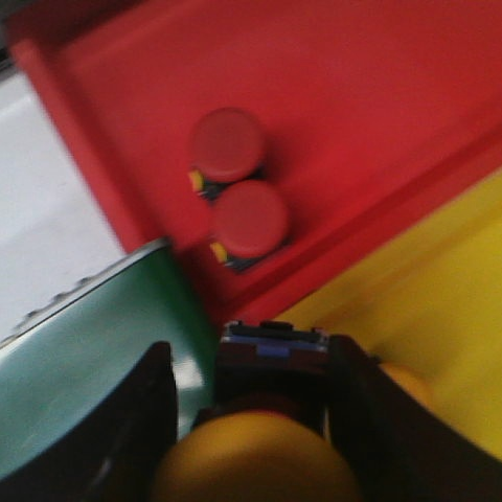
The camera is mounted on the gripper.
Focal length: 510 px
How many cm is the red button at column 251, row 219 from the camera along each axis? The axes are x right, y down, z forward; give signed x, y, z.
(0.2, -1.0, 24.6)
